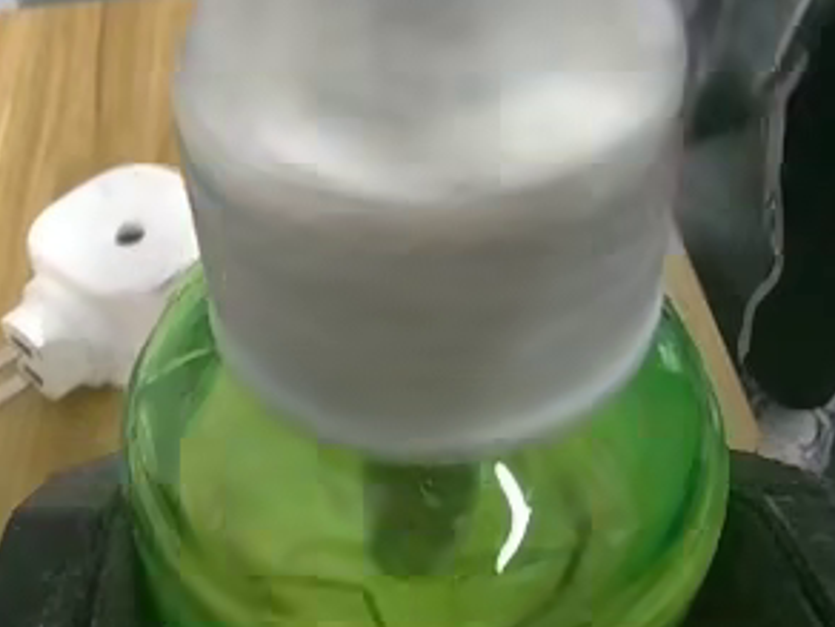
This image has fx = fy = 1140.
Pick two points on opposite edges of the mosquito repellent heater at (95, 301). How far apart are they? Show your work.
Real span ~ 7.4 cm
Opposite edges: (69, 390), (137, 165)
Apparent span = sqrt((137 - 69)**2 + (390 - 165)**2) = 235 px
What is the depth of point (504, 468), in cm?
6.6
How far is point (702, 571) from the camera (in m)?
0.075
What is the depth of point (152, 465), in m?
0.074
